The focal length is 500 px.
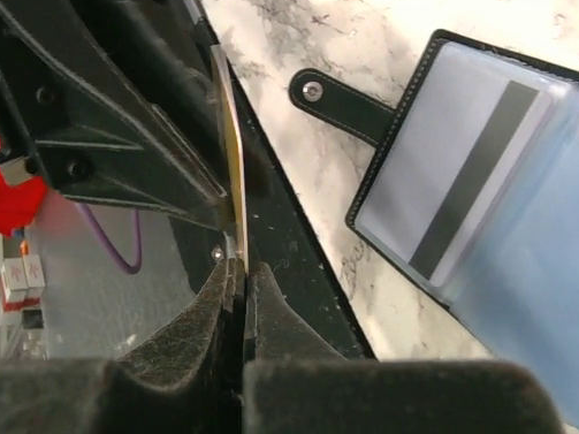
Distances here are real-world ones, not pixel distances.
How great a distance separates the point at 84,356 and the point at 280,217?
36.7cm

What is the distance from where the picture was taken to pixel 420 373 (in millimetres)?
33

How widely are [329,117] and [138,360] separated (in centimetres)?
20.0

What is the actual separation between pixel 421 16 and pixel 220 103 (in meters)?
0.128

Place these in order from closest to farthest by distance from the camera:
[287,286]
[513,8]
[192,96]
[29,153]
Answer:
[192,96], [29,153], [513,8], [287,286]

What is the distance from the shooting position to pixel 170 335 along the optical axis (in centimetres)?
8.8

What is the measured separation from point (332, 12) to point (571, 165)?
16.9 centimetres

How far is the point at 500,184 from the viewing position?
19.2cm

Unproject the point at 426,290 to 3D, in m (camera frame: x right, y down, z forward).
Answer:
(0.058, 0.031, 0.216)

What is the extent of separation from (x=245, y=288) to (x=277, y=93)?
22.6 centimetres

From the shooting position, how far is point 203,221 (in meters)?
0.162

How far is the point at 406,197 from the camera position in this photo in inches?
8.87

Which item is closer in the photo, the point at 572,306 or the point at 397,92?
the point at 572,306

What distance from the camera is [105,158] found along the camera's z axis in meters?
0.178

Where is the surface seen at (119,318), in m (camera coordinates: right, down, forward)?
(-0.168, 0.100, 0.485)

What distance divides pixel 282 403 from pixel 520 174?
0.586ft

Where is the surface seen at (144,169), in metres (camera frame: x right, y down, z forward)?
(-0.049, -0.016, 0.168)

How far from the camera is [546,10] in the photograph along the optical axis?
7.65 inches

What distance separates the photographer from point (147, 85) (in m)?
0.168

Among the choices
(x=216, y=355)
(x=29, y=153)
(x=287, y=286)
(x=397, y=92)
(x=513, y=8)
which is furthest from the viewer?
(x=287, y=286)

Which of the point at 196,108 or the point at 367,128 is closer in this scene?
the point at 196,108

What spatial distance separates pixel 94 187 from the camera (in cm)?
18.4

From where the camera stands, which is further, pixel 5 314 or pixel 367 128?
pixel 5 314
